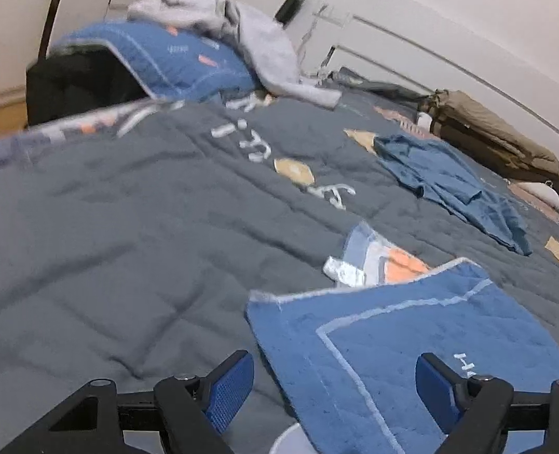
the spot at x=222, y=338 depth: 22.3 centimetres
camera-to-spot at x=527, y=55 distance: 136.4 centimetres
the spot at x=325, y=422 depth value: 18.7 centimetres
